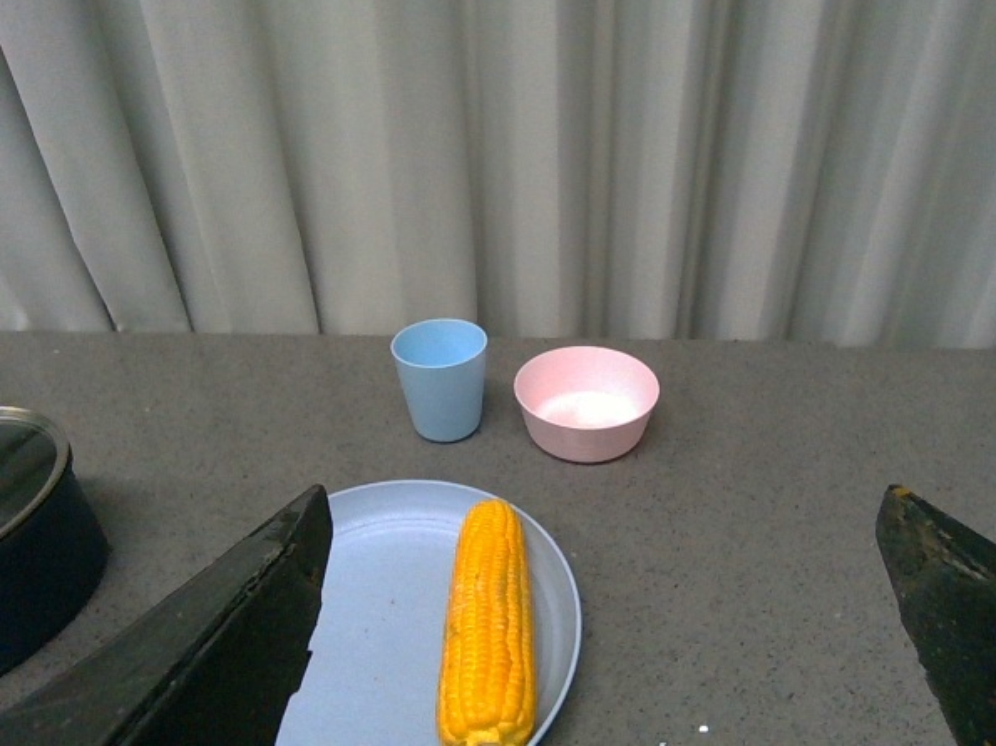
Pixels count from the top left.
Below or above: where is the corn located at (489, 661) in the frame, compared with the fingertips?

In the frame, the corn located at (489, 661) is below the fingertips.

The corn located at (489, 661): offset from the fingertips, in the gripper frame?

In the end effector's own frame, reaching the corn located at (489, 661) takes a move of 31 mm to the left, 223 mm down and 129 mm forward.

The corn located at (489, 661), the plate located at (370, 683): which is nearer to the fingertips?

Looks like the corn.

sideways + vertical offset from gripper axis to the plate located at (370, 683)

Move the gripper 100 mm to the left and 272 mm down.

